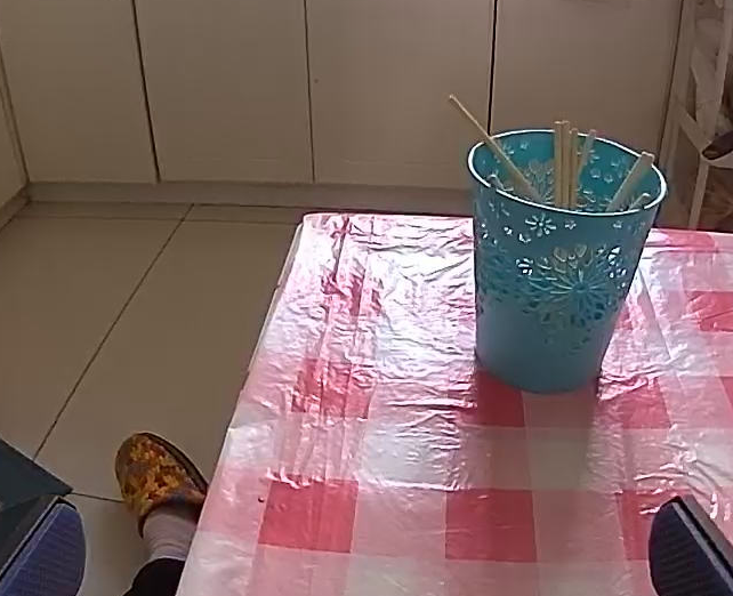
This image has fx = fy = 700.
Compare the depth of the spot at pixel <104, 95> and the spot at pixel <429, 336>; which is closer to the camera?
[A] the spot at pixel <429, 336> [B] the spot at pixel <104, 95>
A
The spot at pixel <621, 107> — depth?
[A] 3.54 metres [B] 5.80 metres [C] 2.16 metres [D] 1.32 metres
D
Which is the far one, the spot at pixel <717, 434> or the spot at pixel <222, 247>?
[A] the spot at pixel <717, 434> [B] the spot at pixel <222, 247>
B
